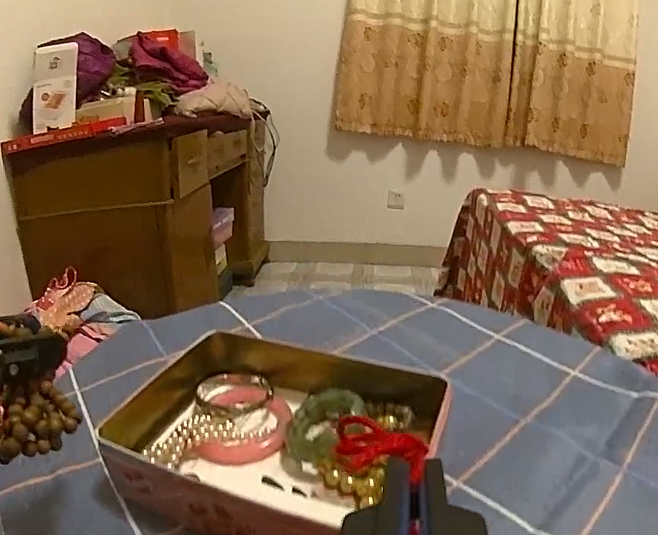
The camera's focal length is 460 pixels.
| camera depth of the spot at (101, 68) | 129 cm |
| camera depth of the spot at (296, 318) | 48 cm |
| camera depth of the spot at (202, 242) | 144 cm |
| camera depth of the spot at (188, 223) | 133 cm |
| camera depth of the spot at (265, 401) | 33 cm |
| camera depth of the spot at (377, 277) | 226 cm |
